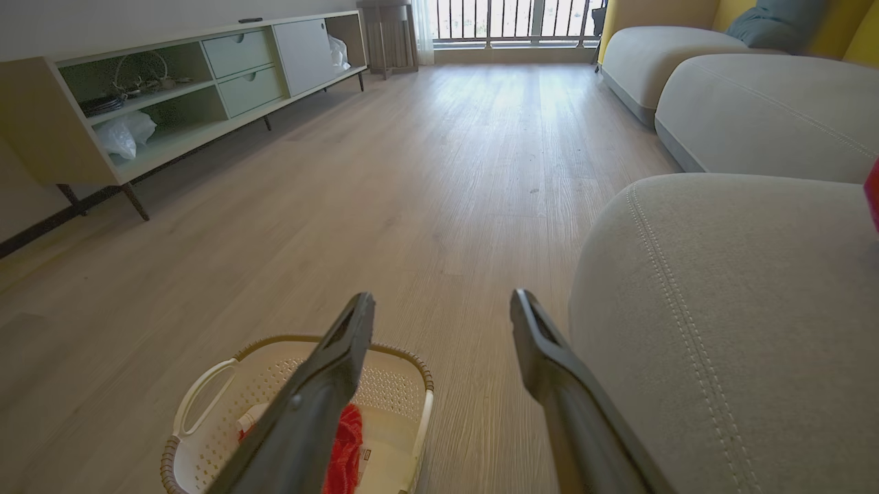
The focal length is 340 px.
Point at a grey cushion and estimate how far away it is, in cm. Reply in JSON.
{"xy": [724, 293], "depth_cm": 25.4}
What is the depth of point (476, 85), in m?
2.434
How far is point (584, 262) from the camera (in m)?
0.482
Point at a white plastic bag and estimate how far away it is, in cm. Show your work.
Position in the image: (126, 131)
Opposite edges: (119, 116), (136, 149)
Span in the image = √((136 − 119)² + (149 − 116)²) = 37 px
Real span ≈ 11.4 cm
Distance from the camera = focal length × real span ÷ span in the image = 340 × 11.4 ÷ 37 = 104.8 cm
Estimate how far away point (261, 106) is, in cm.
152.5
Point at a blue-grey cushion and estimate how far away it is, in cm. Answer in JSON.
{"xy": [777, 26], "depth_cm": 120.9}
